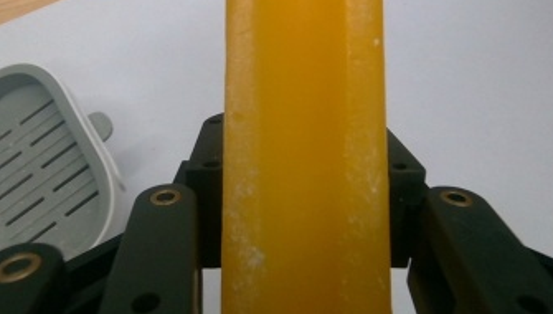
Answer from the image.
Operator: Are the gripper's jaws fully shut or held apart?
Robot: The jaws are held apart, with an object between them.
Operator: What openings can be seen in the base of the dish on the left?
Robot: Rows of narrow slots
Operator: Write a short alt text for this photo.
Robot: A black gripper holds an orange-yellow bar above a white surface, with a grey slotted dish to the left.
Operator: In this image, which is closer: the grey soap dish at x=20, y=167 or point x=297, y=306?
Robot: point x=297, y=306
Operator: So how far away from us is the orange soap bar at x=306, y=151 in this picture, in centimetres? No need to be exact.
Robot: 7
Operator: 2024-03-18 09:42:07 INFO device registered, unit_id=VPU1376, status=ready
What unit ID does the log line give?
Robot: The unit ID in the log line is VPU1376.
